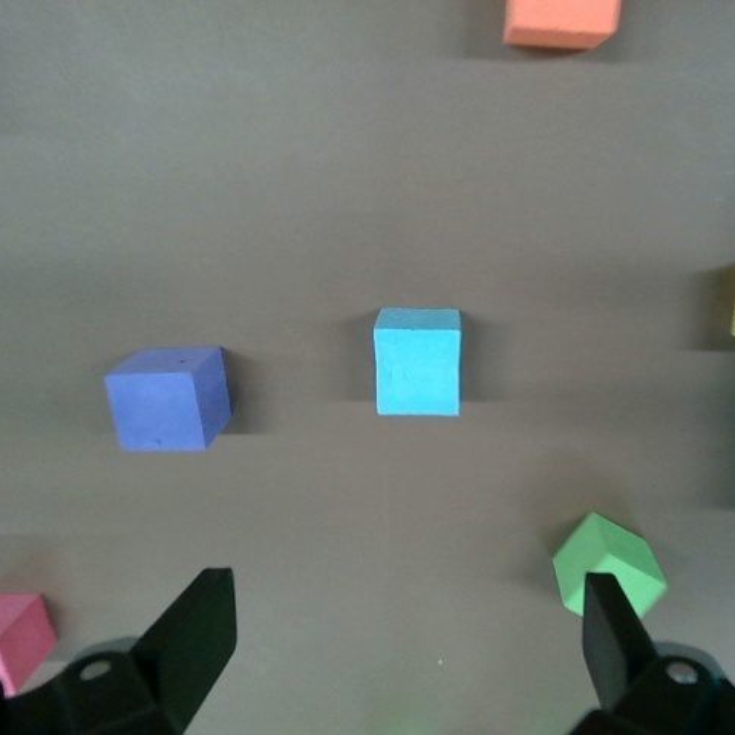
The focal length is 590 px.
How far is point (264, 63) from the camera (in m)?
0.395
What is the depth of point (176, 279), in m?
0.445
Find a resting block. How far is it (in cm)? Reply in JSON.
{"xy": [169, 391], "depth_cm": 41.1}
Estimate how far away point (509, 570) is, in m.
0.536
